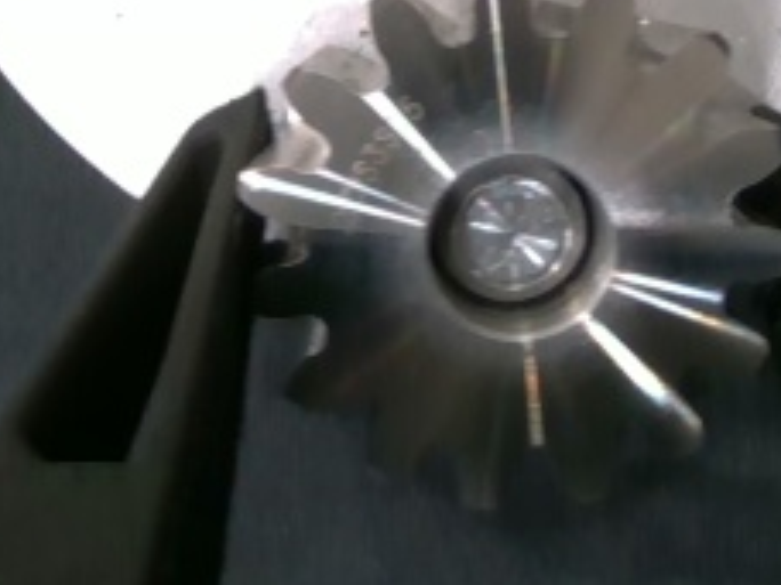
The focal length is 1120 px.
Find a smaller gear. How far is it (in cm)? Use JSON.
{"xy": [501, 176], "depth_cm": 9.9}
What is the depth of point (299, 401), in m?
0.105
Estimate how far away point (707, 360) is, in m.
0.100
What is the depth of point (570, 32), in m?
0.102
